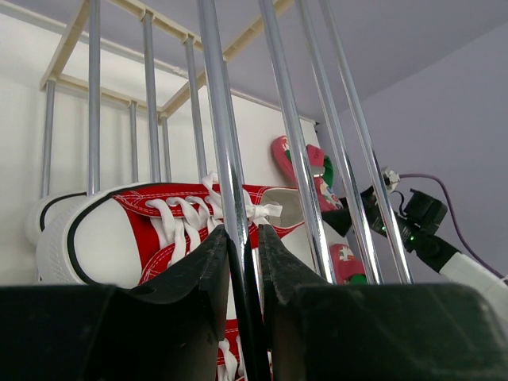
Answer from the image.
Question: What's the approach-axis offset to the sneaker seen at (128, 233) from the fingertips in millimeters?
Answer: 31 millimeters.

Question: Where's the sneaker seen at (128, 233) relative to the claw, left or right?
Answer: Left.

